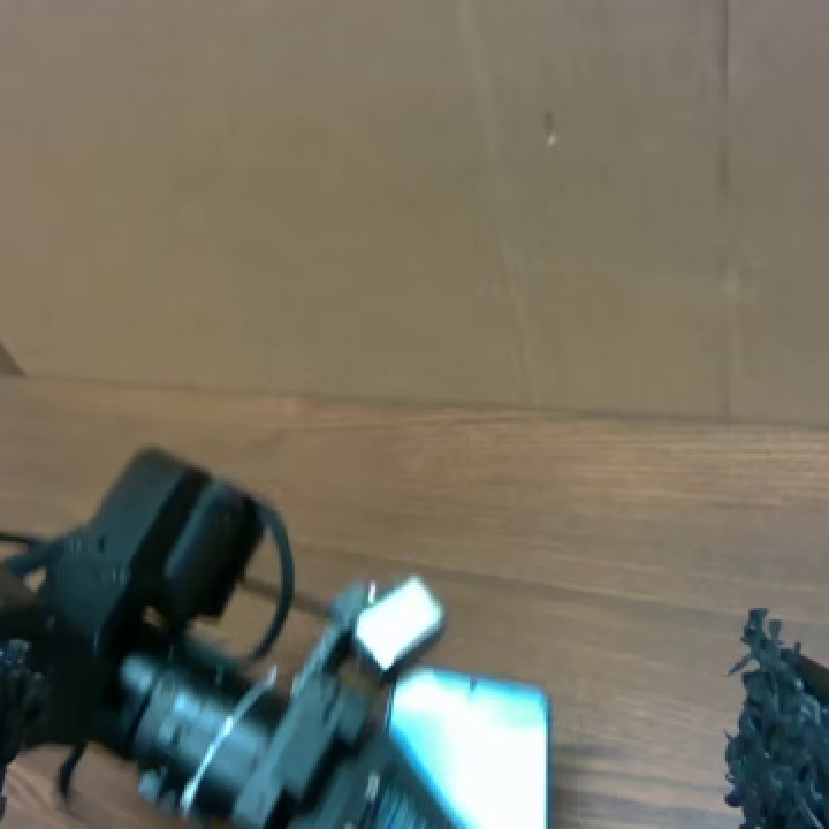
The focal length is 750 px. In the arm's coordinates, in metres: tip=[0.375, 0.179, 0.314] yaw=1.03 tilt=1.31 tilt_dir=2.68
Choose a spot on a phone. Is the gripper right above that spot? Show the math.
Phone: pixel (466, 721)
Where the gripper would land: below the picture
Error right in the picture ≈ -0.033 m
Error up in the picture ≈ 0.111 m
Picture right, in the arm's axes = (cos(yaw), sin(yaw)) = (cos(1.03), sin(1.03)) = (0.515, 0.857)
Picture up, in the arm's axes = (-sin(yaw), cos(yaw)) = (-0.857, 0.515)
Move = error right · picture right + error up · picture up = -0.033 · (0.515, 0.857) + 0.111 · (-0.857, 0.515) = (-0.112, 0.029) m
Goal = tip + move = (0.375, 0.179) + (-0.112, 0.029) = (0.263, 0.208) m
Length of the move = √((-0.112)² + 0.029²) = 0.116 m
Lined up (within 0.02 m)? 0.116 ≥ 0.02, so no
